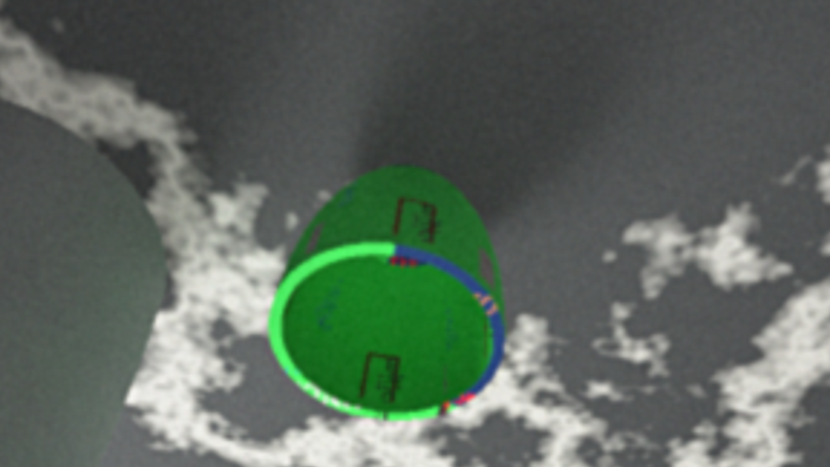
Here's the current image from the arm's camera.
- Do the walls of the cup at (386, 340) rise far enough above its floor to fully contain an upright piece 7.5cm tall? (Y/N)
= N
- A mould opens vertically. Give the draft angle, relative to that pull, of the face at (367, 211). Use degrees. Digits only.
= 4
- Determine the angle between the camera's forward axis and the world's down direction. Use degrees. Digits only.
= 35
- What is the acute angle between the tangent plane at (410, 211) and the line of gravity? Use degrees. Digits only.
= 5
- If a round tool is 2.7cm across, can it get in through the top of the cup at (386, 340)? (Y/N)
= Y
